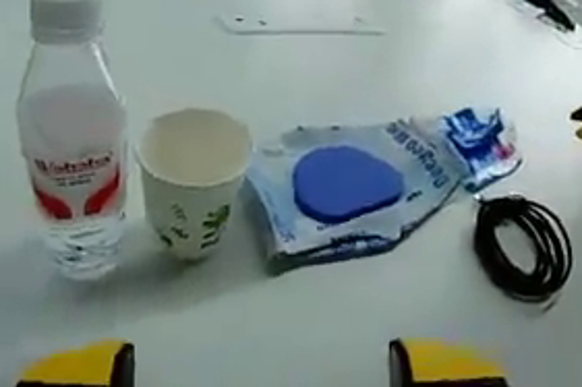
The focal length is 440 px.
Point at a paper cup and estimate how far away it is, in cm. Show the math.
Position in the image: (193, 154)
Opposite edges: (164, 245), (207, 111)
Apparent span = √((207 - 164)² + (245 - 111)²) = 141 px
True span ≈ 8.9 cm
Depth = focal length · true span / apparent span = 440 · 8.9 / 141 = 27.8 cm
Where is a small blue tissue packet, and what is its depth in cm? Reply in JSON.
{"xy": [344, 191], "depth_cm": 35.3}
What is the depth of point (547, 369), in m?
0.260
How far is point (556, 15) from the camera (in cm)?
144.0
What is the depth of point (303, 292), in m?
0.285
